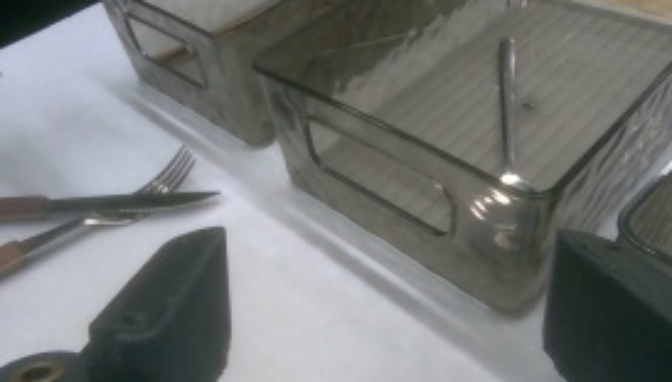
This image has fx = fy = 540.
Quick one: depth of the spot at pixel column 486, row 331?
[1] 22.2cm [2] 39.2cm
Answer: 1
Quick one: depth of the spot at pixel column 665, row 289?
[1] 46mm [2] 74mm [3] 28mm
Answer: 2
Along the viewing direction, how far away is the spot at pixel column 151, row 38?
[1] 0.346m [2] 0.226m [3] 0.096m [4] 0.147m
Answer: 1
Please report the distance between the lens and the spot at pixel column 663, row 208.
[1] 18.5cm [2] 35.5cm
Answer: 1
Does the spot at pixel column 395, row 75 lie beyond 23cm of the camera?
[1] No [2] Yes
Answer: 2
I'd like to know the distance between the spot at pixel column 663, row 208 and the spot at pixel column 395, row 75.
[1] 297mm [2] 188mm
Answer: 2
